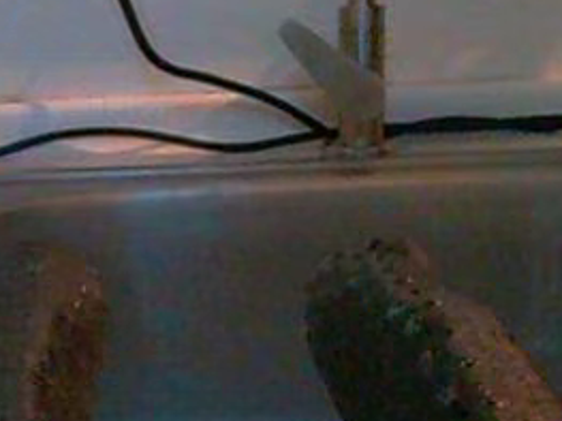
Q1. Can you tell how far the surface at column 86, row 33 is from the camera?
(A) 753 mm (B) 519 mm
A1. (B)

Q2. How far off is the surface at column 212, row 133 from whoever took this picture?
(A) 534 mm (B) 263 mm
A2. (A)

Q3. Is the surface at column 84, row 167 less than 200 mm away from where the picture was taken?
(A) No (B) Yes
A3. (A)

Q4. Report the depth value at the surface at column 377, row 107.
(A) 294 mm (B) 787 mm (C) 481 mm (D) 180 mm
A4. (C)

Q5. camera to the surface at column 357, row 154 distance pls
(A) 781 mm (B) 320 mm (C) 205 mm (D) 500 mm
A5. (D)

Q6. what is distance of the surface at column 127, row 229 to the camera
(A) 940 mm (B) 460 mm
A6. (B)

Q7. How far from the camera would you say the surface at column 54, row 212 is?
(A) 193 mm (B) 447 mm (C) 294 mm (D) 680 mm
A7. (B)

